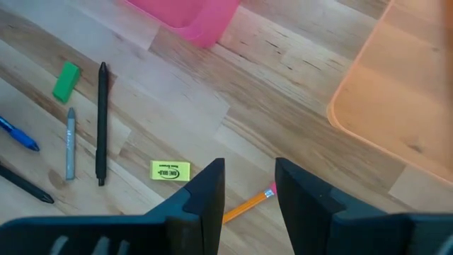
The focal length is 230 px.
distance from the yellow-green eraser at (167, 170) to the black pen at (102, 91) is roughly 12 cm
The long orange pencil at (270, 192) sits 23 cm from the camera.
The yellow-green eraser at (167, 170) is approximately 2 cm in width.
